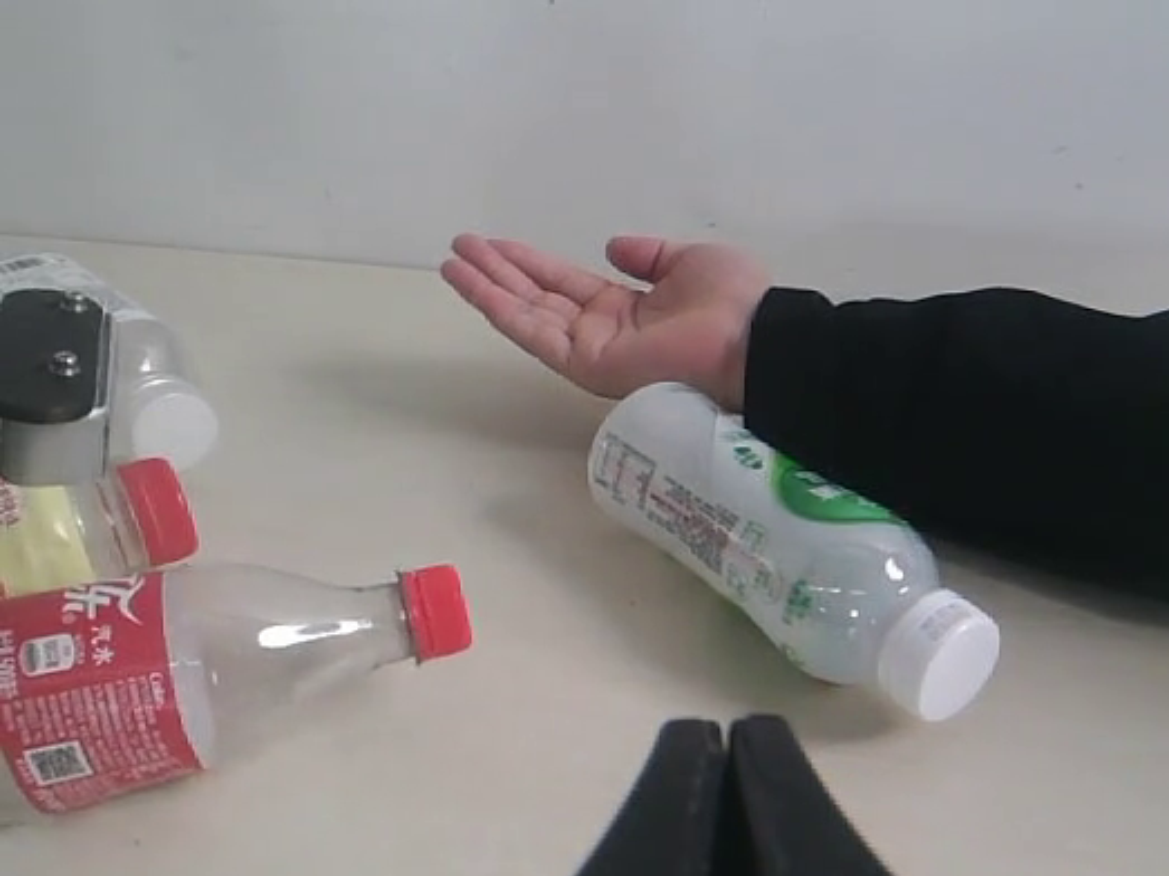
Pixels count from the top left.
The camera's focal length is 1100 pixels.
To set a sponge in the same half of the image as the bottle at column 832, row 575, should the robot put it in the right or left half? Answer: Right.
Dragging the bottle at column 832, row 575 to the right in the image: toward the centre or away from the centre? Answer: Away from the centre.
